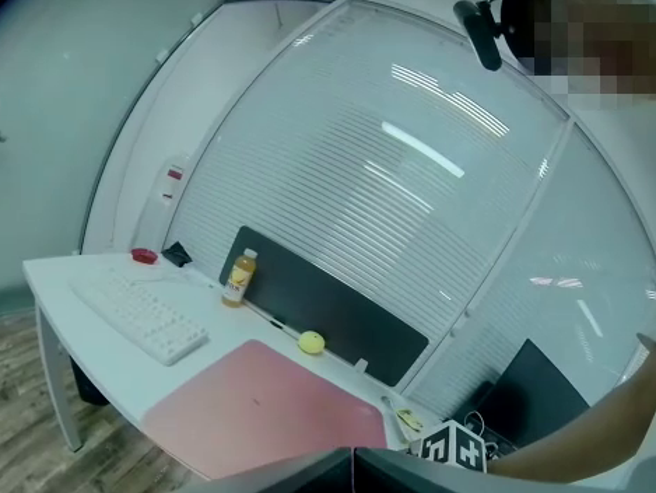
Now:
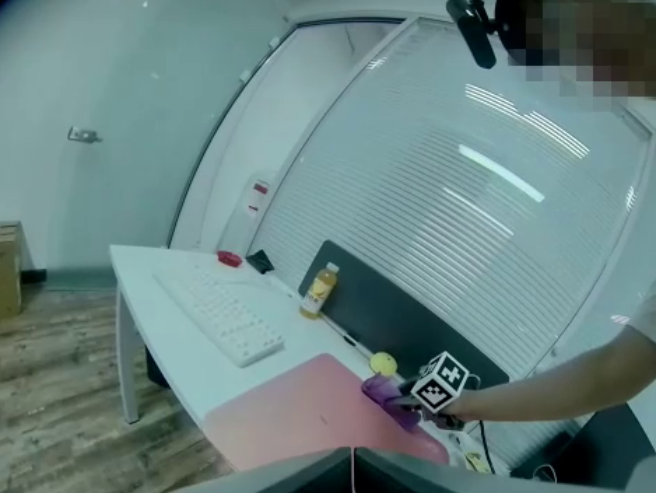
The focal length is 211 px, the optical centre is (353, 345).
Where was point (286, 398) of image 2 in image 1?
[217, 388]
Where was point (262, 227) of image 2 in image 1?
[176, 217]
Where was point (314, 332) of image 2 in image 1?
[238, 320]
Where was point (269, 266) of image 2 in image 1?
[186, 258]
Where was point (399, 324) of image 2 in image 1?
[322, 302]
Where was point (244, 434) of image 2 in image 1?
[182, 428]
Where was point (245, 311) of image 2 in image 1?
[166, 309]
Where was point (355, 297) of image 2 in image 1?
[277, 281]
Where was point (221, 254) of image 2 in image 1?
[136, 252]
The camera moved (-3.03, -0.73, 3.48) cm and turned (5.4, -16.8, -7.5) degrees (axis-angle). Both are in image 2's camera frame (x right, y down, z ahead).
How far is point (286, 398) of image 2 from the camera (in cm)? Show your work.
Same point in image 1: (217, 388)
Lens distortion: too large to triangulate
Estimated depth ≈ 36.9 cm
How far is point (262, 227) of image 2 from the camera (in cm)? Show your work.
Same point in image 1: (176, 217)
Lens distortion: too large to triangulate
Estimated depth ≈ 85.8 cm
